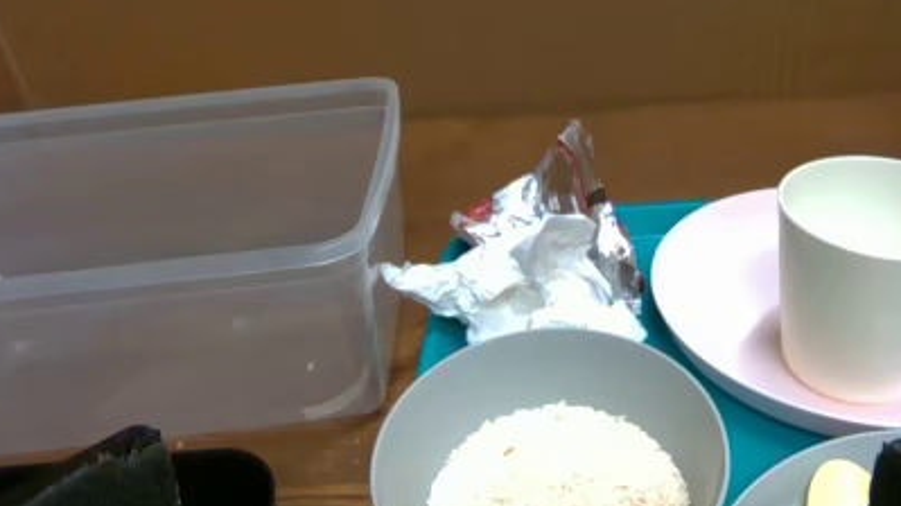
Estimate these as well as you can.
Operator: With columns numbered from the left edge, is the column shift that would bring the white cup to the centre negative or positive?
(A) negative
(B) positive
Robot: (A)
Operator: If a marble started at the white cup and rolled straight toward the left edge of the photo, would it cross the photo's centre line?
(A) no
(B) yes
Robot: (B)
